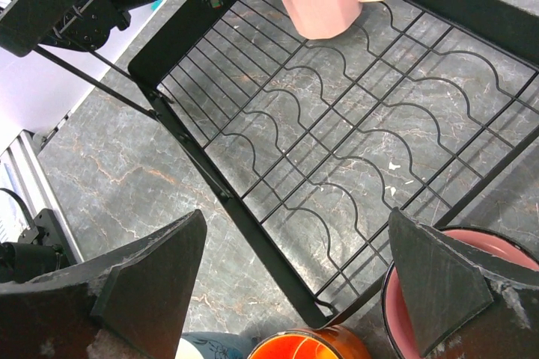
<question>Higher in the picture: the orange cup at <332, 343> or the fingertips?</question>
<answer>The fingertips are higher in the picture.</answer>
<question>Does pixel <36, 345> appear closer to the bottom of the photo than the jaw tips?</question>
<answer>Yes.</answer>
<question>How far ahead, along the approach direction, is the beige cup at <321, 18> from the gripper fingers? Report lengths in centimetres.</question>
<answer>About 25.8 centimetres, forward only.</answer>
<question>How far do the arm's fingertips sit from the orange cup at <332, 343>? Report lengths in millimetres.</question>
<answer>123 millimetres in a straight line.</answer>
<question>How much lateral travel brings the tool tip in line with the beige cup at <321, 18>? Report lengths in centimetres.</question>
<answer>2.4 centimetres right, approximately.</answer>
